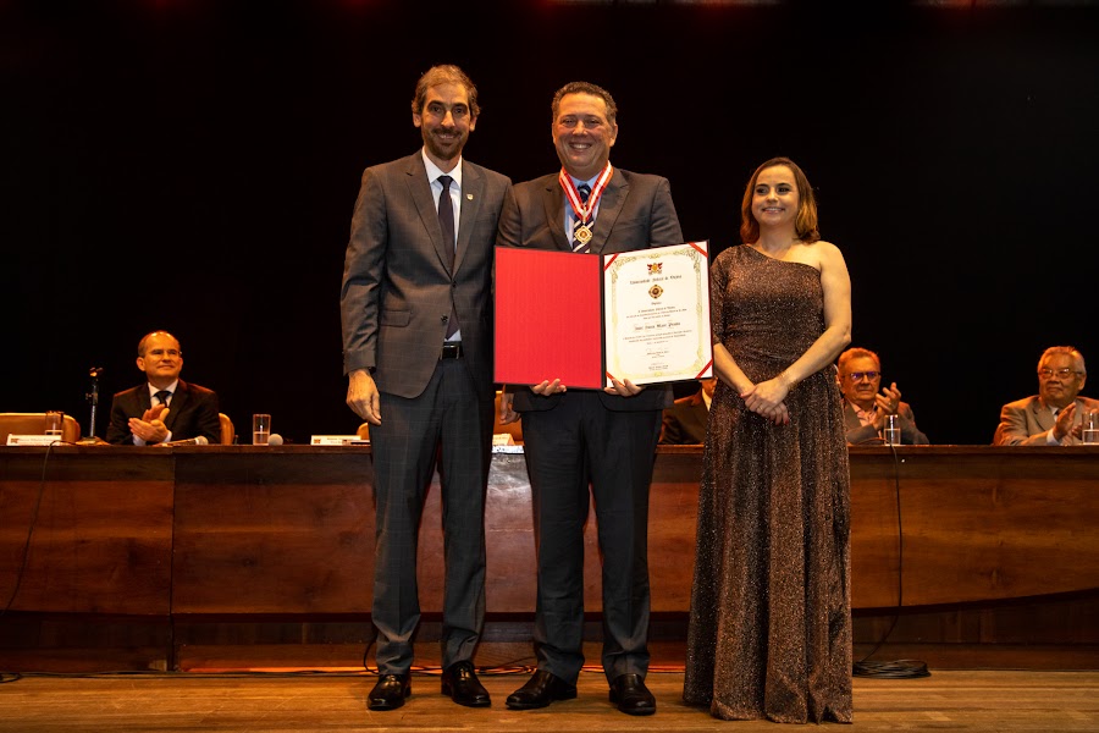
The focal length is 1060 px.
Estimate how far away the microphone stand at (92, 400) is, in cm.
439.6
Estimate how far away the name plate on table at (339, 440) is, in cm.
418.0
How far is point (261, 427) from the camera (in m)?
4.125
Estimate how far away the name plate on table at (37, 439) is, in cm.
394.3
